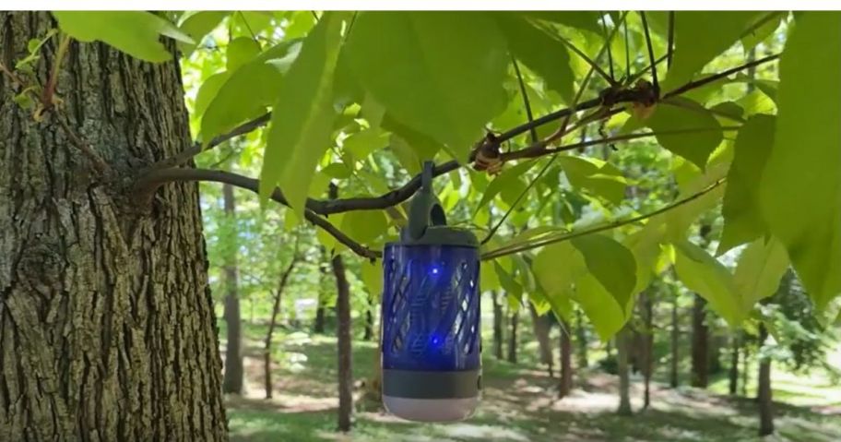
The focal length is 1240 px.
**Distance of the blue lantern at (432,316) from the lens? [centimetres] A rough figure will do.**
About 99 centimetres

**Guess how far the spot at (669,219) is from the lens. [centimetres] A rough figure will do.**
About 102 centimetres

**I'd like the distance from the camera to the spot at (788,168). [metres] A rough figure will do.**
About 0.58 metres

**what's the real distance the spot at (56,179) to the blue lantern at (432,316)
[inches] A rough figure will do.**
About 19 inches

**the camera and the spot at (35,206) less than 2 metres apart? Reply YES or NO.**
YES

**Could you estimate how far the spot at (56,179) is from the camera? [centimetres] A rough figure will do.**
About 126 centimetres

